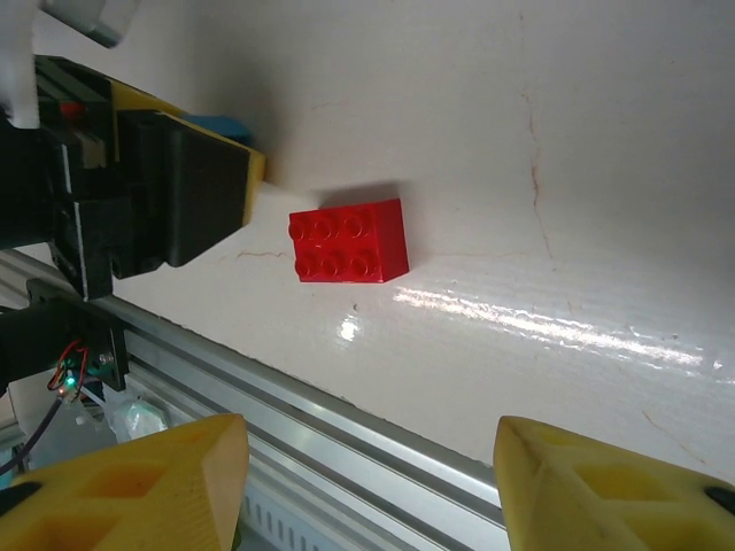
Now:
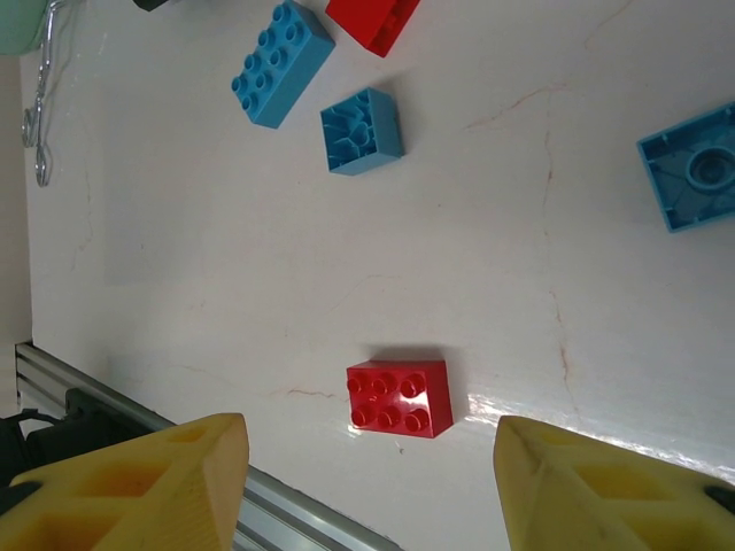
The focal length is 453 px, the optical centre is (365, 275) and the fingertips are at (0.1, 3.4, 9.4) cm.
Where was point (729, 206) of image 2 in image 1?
out of view
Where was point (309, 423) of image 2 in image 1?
[260, 286]
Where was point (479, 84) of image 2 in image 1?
out of view
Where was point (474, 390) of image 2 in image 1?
[433, 231]
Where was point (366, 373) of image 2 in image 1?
[310, 216]
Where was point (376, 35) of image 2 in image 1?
out of view
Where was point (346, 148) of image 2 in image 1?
out of view
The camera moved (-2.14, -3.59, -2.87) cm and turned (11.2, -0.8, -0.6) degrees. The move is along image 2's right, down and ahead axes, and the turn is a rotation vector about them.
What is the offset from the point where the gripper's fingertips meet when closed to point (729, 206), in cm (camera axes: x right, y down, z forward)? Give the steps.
In image 1: out of view, so can't triangulate
Depth by eye ~ 13.2 cm
Right of the camera ~ 10.8 cm
Down from the camera ~ -2.1 cm
From the fingertips = (right, down, depth) - fingertips = (10.8, -2.1, 13.2) - (0.1, 3.4, 9.4) = (10.7, -5.5, 3.8) cm
Between the fingers? no
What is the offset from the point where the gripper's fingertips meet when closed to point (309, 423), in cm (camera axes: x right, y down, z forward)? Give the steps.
In image 1: (260, 286)
Lens distortion: small
Without the rotation = (260, 286) rotated by (-11.2, 0.8, 0.6) degrees = (264, 375)
Disparity in y = 375 - 423 = -48 px
Pixels from centre = 375 - 275 = 100 px
Depth = (focal length * move down - pixels from centre * move ahead) / disparity = (453 * (-3.59) - 100 * (-2.87)) / (-48) = (-1626.27 - (-287)) / (-48) = -1339.27 / (-48) = 27.9 cm
Right of the camera = (x - centre x) * depth / focal length = (309 - 365) * 27.9 / 453 = -3.4 cm
Down from the camera = (y - centre y) * depth / focal length = (423 - 275) * 27.9 / 453 = 9.1 cm
From the fingertips = (right, down, depth) - fingertips = (-3.4, 9.1, 27.9) - (0.1, 3.4, 9.4) = (-3.5, 5.7, 18.5) cm
Between the fingers? no
